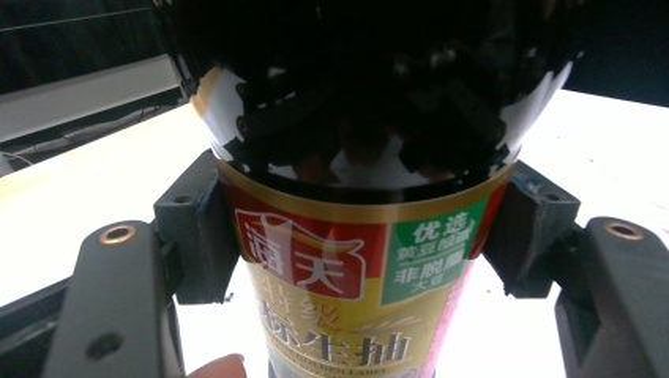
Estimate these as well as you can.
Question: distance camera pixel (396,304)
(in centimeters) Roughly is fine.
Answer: Maybe 8 cm.

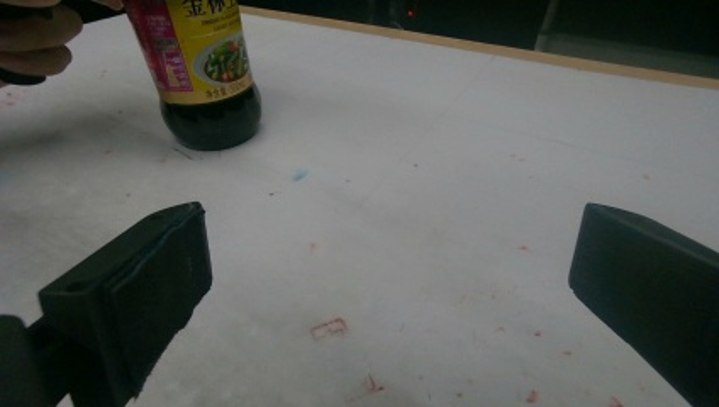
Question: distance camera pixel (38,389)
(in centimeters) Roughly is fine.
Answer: Maybe 4 cm.

